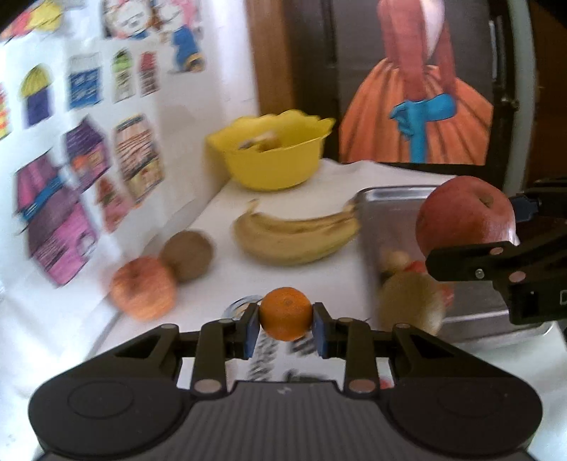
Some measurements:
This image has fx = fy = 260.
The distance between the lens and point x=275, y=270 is 29.0 centimeters.
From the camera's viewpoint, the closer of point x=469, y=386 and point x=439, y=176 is point x=469, y=386.
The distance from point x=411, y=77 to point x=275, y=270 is 75.3 centimeters.
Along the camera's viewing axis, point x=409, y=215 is 35.4 centimeters out.
